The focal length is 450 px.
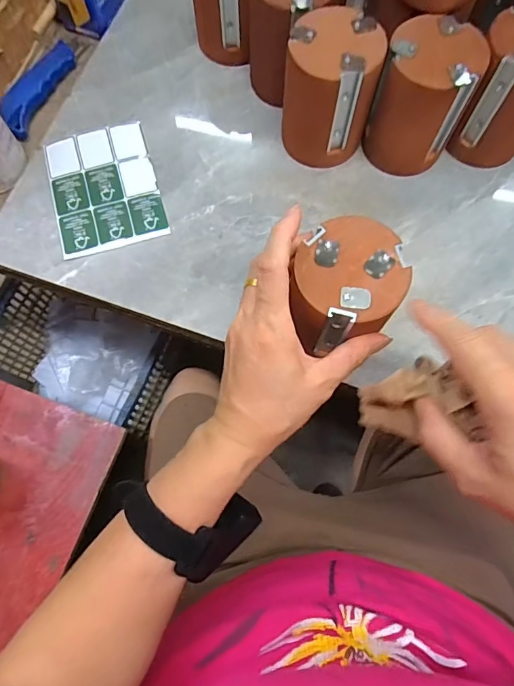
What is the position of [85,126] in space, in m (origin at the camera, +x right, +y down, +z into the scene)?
(-0.176, -0.222, 0.464)

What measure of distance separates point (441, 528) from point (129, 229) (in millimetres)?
417

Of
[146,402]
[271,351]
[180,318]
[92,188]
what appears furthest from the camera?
[146,402]

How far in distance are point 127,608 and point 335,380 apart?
0.642ft

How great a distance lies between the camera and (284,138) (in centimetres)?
45.4

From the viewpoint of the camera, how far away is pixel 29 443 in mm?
619

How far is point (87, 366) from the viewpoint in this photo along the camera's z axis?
37.90 inches

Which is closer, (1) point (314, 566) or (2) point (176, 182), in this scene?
(1) point (314, 566)

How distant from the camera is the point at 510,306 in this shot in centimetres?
40.5

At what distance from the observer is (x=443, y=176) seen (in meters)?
0.449

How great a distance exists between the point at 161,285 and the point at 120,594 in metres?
0.253

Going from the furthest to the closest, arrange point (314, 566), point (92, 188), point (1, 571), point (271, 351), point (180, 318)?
1. point (1, 571)
2. point (92, 188)
3. point (180, 318)
4. point (314, 566)
5. point (271, 351)

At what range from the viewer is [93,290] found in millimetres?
411

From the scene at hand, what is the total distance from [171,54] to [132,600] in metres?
0.523

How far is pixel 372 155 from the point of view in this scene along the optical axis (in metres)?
0.453

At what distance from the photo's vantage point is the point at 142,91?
479 mm

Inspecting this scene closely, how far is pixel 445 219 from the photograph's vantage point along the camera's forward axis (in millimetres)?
429

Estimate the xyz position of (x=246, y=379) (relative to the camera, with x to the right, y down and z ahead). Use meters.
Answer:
(-0.007, 0.025, 0.297)

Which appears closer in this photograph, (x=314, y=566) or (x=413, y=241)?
(x=314, y=566)

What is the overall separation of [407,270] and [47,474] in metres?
0.552

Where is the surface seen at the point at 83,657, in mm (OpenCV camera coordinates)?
(-100, 181, 248)

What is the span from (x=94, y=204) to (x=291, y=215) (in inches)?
9.47

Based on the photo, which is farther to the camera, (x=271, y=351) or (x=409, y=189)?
(x=409, y=189)
